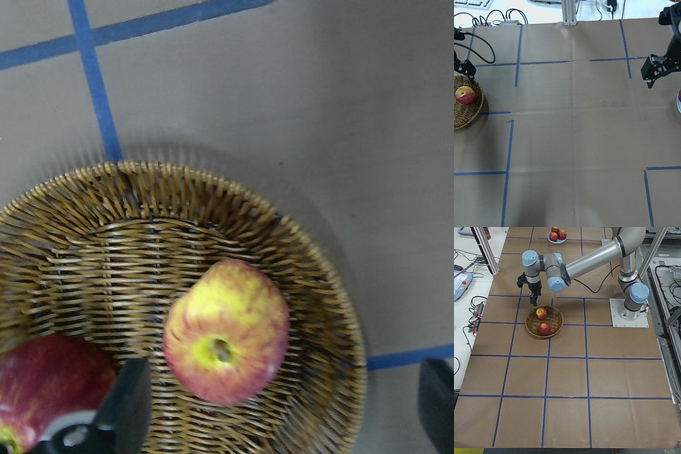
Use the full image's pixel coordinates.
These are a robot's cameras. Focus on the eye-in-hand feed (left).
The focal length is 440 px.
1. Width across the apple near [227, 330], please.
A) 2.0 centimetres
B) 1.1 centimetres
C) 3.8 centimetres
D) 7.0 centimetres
D) 7.0 centimetres
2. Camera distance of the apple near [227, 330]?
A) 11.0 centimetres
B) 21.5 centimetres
B) 21.5 centimetres
